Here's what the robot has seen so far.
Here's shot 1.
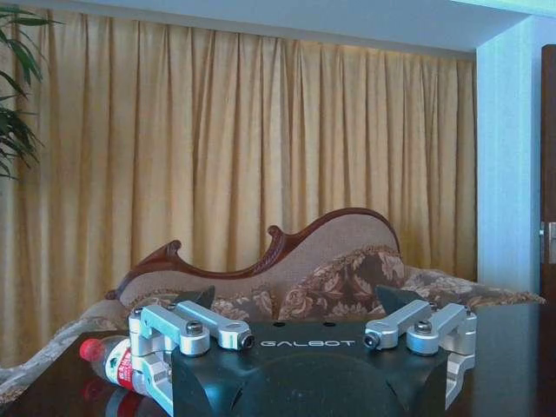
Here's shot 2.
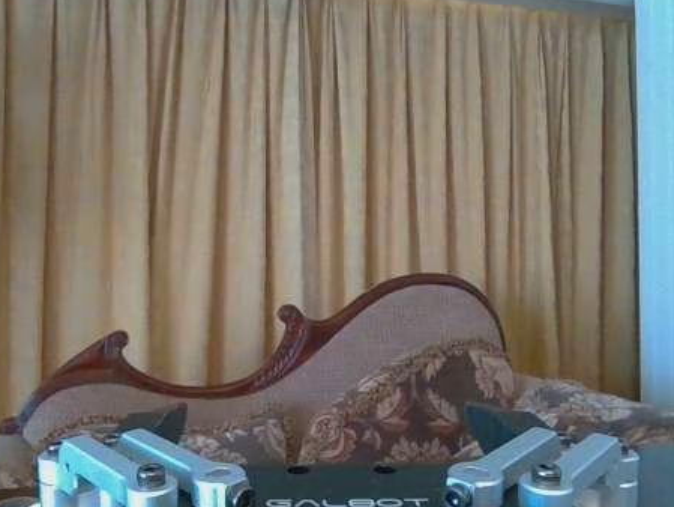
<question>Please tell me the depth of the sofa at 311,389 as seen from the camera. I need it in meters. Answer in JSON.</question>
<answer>{"estimate_m": 1.90}</answer>
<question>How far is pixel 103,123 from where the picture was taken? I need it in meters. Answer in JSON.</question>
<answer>{"estimate_m": 2.31}</answer>
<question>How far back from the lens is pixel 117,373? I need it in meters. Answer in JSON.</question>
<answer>{"estimate_m": 1.78}</answer>
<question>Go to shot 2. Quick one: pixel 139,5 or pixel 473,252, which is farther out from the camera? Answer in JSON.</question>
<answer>{"estimate": "pixel 473,252"}</answer>
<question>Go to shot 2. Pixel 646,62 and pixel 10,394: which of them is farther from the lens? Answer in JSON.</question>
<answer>{"estimate": "pixel 646,62"}</answer>
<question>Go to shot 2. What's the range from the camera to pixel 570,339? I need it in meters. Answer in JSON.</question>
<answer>{"estimate_m": 2.91}</answer>
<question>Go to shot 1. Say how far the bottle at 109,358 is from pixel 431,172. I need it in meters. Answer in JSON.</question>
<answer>{"estimate_m": 2.85}</answer>
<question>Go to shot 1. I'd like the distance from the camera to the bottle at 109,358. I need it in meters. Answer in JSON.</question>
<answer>{"estimate_m": 0.48}</answer>
